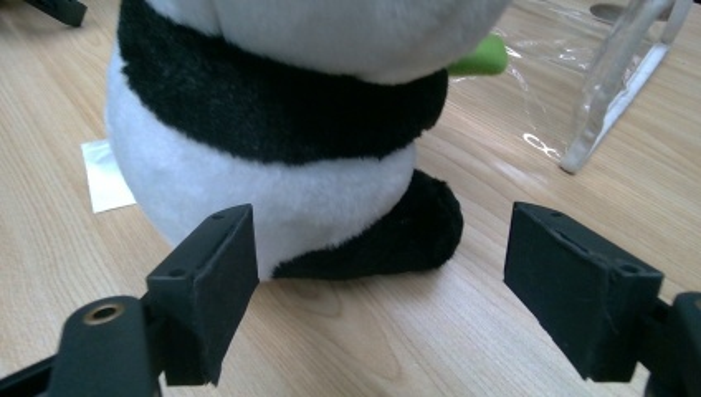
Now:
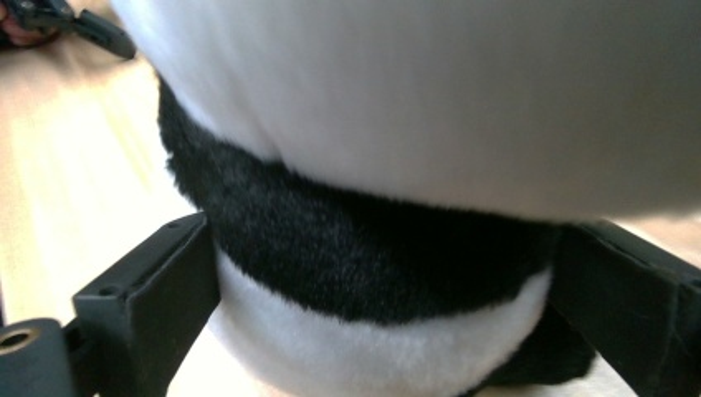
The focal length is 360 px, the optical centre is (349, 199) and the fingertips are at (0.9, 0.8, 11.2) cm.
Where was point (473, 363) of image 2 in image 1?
[353, 203]
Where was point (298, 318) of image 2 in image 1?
[230, 166]
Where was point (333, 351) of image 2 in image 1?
[255, 190]
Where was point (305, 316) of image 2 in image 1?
[235, 164]
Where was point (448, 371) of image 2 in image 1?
[336, 207]
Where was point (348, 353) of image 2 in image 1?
[265, 191]
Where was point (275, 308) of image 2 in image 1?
[213, 160]
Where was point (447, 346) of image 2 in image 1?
[333, 186]
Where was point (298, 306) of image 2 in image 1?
[230, 155]
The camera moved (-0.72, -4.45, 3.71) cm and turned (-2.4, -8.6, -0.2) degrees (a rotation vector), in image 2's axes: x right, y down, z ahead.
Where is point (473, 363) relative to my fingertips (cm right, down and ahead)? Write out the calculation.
Same point in image 1: (353, 203)
Lens distortion: small
Corrected for the turn = (353, 203) rotated by (2.4, 8.6, 0.2) degrees = (408, 188)
Shift in y = 188 - 363 = -175 px
Pixels from centre = 188 - 199 = -11 px
Depth = (focal length * move down - pixels from centre * move ahead) / shift = (360 * (-4.45) - (-11) * 3.71) / (-175) = (-1602 - (-40.81)) / (-175) = -1561.19 / (-175) = 8.9 cm
Right of the camera = (x - centre x) * depth / focal length = (473 - 349) * 8.9 / 360 = 3.1 cm
Down from the camera = (y - centre y) * depth / focal length = (363 - 199) * 8.9 / 360 = 4.1 cm
From the fingertips = (right, down, depth) - fingertips = (3.1, 4.1, 8.9) - (0.9, 0.8, 11.2) = (2.2, 3.3, -2.3) cm
If I closed now, would that point be between the fingertips? no
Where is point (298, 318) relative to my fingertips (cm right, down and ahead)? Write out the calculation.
Same point in image 1: (230, 166)
Lens distortion: small
Corrected for the turn = (230, 166) rotated by (2.4, 8.6, 0.2) degrees = (287, 152)
Shift in y = 152 - 318 = -166 px
Pixels from centre = 152 - 199 = -47 px
Depth = (focal length * move down - pixels from centre * move ahead) / shift = (360 * (-4.45) - (-47) * 3.71) / (-166) = (-1602 - (-174.37)) / (-166) = -1427.63 / (-166) = 8.6 cm
Right of the camera = (x - centre x) * depth / focal length = (298 - 349) * 8.6 / 360 = -1.2 cm
Down from the camera = (y - centre y) * depth / focal length = (318 - 199) * 8.6 / 360 = 2.8 cm
From the fingertips = (right, down, depth) - fingertips = (-1.2, 2.8, 8.6) - (0.9, 0.8, 11.2) = (-2.1, 2.0, -2.6) cm
If I closed now, would that point be between the fingertips? maybe
